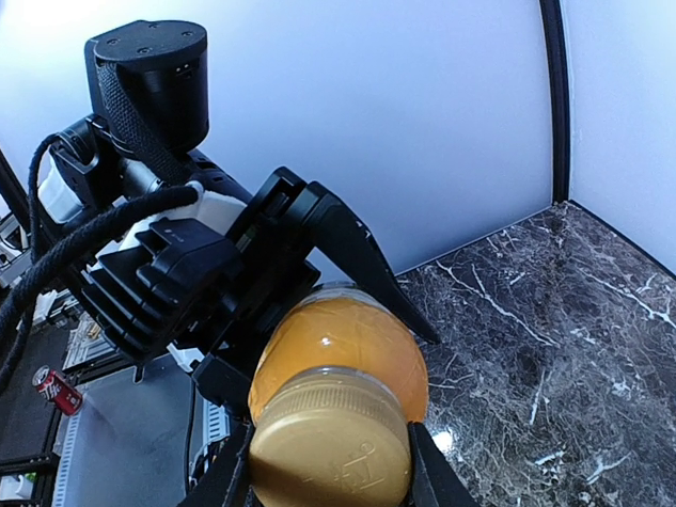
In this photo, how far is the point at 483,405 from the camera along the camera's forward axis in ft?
1.425

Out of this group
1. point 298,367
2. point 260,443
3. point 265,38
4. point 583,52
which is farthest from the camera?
point 583,52

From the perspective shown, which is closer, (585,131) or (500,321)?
(500,321)

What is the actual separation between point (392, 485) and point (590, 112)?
761 millimetres

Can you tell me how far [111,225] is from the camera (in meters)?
0.078

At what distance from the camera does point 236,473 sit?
7.0cm

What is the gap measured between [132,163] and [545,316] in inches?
22.40

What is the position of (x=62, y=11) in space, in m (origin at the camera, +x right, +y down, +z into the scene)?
(-0.392, -0.349, 0.338)

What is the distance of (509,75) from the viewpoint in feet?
1.890

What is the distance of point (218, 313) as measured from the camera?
0.154m

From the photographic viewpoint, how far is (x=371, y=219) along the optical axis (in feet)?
2.174

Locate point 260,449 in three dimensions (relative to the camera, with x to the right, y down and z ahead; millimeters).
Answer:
(-18, 45, 74)

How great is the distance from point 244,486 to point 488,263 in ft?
2.098

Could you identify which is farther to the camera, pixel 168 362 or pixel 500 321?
pixel 168 362

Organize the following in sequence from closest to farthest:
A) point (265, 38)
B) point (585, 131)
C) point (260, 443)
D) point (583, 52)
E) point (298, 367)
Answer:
point (260, 443) < point (298, 367) < point (265, 38) < point (583, 52) < point (585, 131)

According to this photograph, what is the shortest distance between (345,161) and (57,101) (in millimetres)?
479

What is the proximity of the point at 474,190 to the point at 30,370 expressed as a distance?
4.170ft

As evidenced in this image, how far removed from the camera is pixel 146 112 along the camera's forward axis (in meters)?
0.142

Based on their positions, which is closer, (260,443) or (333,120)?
(260,443)

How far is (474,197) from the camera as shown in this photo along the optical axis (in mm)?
699

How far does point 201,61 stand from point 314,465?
0.165 m

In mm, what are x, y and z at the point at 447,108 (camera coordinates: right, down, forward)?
(192, -252, 584)

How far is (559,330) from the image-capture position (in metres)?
0.478
